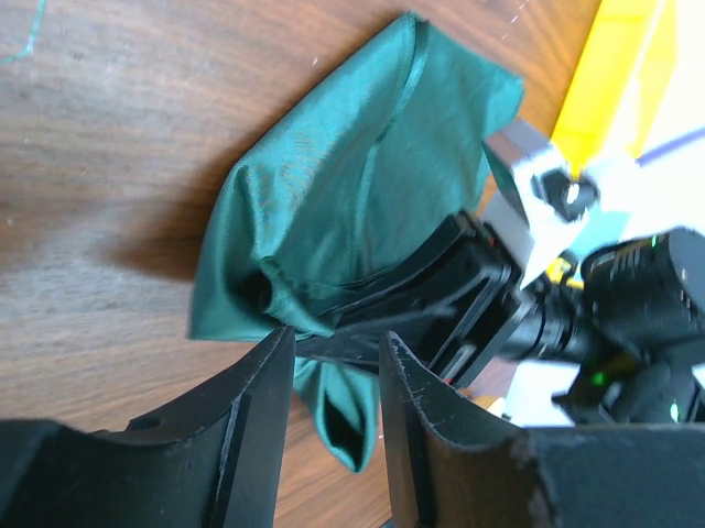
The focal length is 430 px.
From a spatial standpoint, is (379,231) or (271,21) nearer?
(271,21)

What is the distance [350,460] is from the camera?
1.166 feet

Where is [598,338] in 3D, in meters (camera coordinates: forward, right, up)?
(0.272, 0.153, -0.045)

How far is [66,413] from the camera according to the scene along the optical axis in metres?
0.181

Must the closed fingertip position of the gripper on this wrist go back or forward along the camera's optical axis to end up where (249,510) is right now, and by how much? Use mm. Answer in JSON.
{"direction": "back", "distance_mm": 66}

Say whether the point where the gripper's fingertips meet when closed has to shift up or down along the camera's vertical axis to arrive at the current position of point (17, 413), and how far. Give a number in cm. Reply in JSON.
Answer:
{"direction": "down", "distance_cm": 3.3}

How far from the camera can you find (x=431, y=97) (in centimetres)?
29.7

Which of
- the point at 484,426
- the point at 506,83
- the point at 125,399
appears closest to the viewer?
the point at 484,426

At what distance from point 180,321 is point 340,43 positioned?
164 mm

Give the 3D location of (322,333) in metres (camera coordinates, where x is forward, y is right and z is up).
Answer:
(0.240, -0.021, -0.037)

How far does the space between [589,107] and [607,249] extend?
288mm

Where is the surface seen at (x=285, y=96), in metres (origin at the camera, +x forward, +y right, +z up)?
(0.209, -0.036, 0.084)

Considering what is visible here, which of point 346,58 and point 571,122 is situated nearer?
point 346,58

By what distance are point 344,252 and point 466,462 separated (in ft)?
0.780

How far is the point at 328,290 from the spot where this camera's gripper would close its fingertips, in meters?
0.122

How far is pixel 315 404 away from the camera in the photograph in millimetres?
304

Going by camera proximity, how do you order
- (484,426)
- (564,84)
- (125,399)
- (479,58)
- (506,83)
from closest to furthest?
(484,426)
(125,399)
(479,58)
(506,83)
(564,84)

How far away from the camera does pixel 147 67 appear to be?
159 millimetres

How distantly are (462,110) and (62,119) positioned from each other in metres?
0.267

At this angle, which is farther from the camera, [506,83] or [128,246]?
[506,83]

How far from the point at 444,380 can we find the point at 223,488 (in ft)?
0.662

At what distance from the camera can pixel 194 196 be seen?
0.191 meters

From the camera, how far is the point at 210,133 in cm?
18.6

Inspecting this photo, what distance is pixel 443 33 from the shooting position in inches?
10.99

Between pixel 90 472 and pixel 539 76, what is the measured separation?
476 millimetres

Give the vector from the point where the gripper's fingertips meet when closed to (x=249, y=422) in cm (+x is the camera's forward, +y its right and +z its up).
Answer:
(-6.8, -1.3, -0.5)

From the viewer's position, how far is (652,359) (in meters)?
0.250
